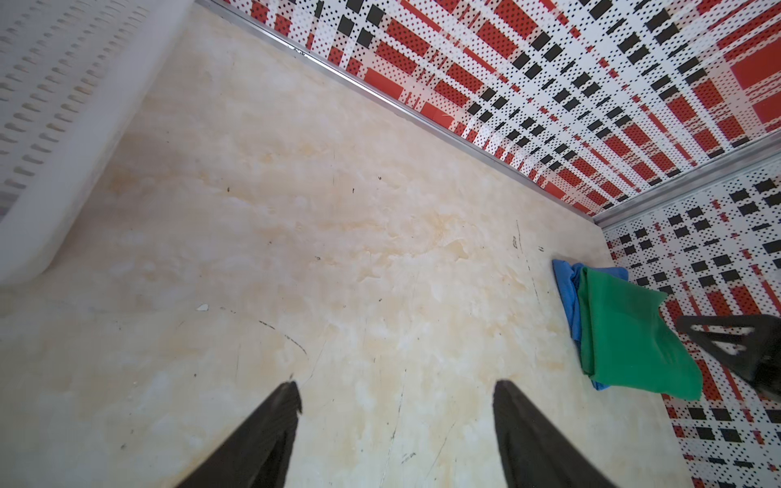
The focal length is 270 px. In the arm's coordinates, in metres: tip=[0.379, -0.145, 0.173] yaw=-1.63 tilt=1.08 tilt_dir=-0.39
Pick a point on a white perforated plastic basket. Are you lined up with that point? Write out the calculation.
White perforated plastic basket: at (82, 51)
Spot straight below the gripper: (284, 407)
Offset right in the image: about -0.211 m
Offset up in the image: about 0.244 m
Image right, in the arm's axes = (cos(yaw), sin(yaw)) = (cos(-1.63), sin(-1.63)) = (-0.059, -0.998)
Image up, in the arm's axes = (-sin(yaw), cos(yaw)) = (0.998, -0.059)
Move = offset right * image right + offset up * image up = -0.211 * (-0.059, -0.998) + 0.244 * (0.998, -0.059) = (0.256, 0.196) m
Goal = tip + move = (0.379, -0.145) + (0.256, 0.196) = (0.635, 0.051) m
Length of the move = sqrt(0.256^2 + 0.196^2) = 0.322 m
Lined up (within 0.02 m)? 0.322 >= 0.02, so no
